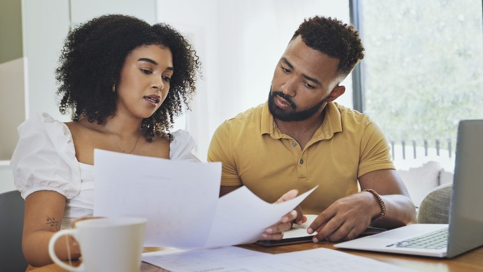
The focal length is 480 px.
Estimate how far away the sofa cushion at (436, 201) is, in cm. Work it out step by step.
Endpoints: (440, 185), (440, 223)
Physical size ≈ 12.8 cm
Size in pixels = 223 − 185 = 38 px
Depth = focal length × physical size ÷ size in pixels = 480 × 12.8 ÷ 38 = 161.7 cm
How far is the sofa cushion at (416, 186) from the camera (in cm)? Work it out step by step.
Endpoints: (398, 169), (418, 207)
Physical size ≈ 27.4 cm
Size in pixels = √((418 − 398)² + (207 − 169)²) = 43 px
Depth = focal length × physical size ÷ size in pixels = 480 × 27.4 ÷ 43 = 305.9 cm
